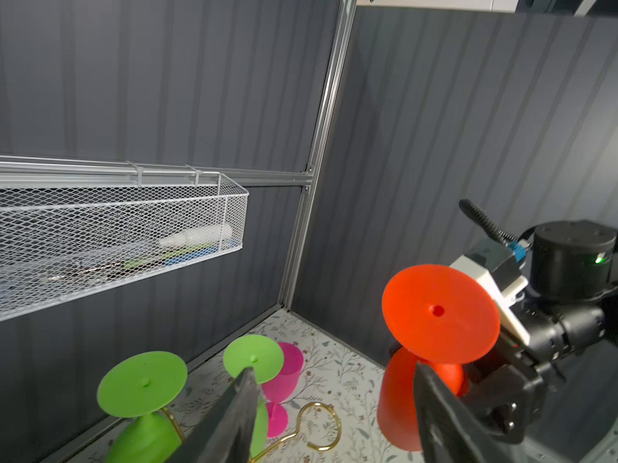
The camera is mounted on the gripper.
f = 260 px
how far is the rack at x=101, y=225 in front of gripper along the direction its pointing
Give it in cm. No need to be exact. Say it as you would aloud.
Twenty-three centimetres
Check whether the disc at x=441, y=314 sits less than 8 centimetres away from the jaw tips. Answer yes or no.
No
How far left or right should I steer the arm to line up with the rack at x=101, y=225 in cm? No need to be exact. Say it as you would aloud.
Left: twenty-nine centimetres
